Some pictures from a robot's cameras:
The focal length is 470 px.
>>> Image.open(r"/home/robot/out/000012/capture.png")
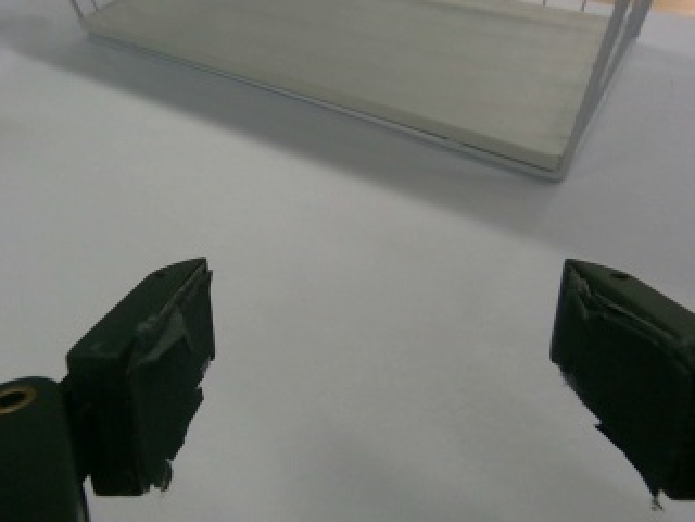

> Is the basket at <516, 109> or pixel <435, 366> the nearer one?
Pretty sure it's pixel <435, 366>.
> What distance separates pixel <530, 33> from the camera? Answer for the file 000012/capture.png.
The depth is 0.306 m.
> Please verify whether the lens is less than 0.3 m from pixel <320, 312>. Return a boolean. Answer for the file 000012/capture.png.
true
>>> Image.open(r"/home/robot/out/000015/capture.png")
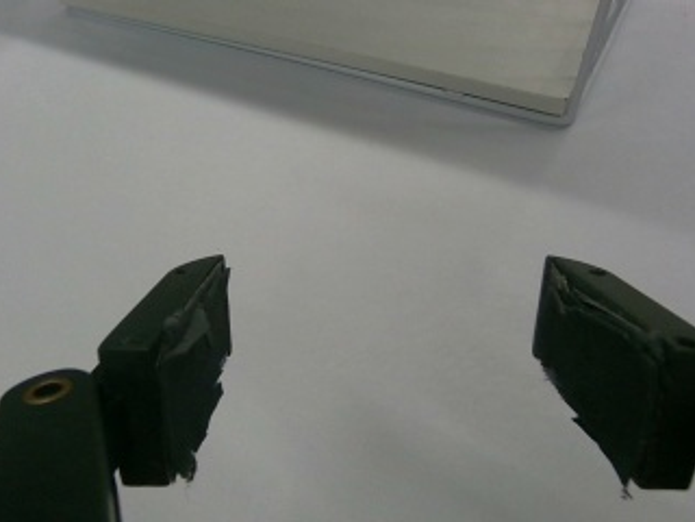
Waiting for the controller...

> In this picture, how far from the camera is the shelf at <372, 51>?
0.261 m from the camera.
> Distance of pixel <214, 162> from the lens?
Looks like 0.250 m.
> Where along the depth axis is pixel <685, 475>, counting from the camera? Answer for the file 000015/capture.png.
It's 0.071 m away.
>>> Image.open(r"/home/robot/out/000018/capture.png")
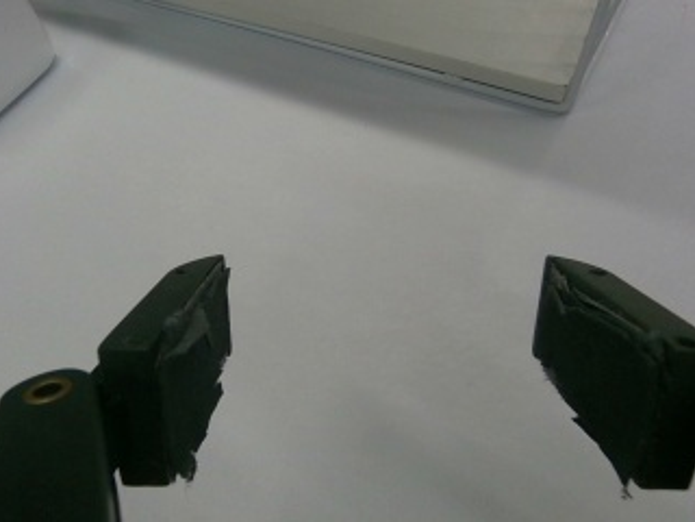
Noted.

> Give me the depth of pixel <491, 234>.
I'd estimate 0.197 m.
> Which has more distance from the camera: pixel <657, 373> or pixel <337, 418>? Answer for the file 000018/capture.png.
The farther one is pixel <337, 418>.
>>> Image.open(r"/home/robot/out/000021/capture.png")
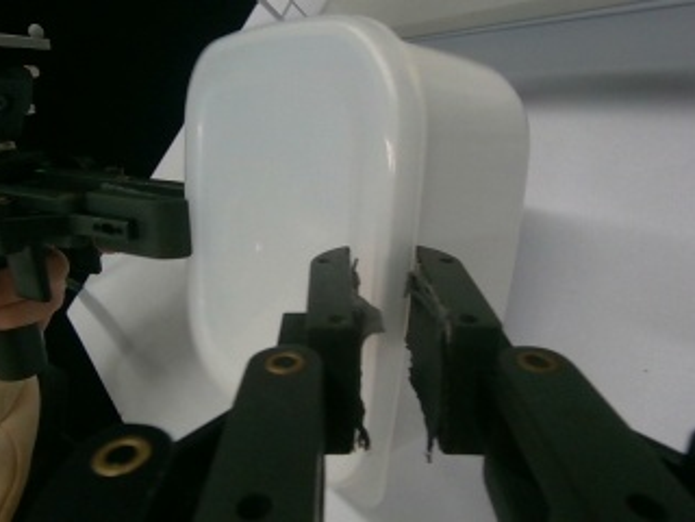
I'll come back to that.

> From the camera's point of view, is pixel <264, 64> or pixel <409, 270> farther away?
Pixel <264, 64> is the farther one.
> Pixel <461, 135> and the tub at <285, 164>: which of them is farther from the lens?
It would be the tub at <285, 164>.
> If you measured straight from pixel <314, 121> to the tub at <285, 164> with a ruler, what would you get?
It's about 0.024 m.
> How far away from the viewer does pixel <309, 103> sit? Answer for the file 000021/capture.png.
Roughly 0.127 m.
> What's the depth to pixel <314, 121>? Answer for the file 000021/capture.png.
Its depth is about 0.128 m.
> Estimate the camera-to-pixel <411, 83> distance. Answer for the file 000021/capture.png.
Pixel <411, 83> sits about 0.098 m away.
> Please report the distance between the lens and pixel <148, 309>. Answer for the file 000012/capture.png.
Roughly 0.075 m from the viewpoint.
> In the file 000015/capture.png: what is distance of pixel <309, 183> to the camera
I'd estimate 0.232 m.
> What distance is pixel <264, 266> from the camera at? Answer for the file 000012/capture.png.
0.228 m or so.
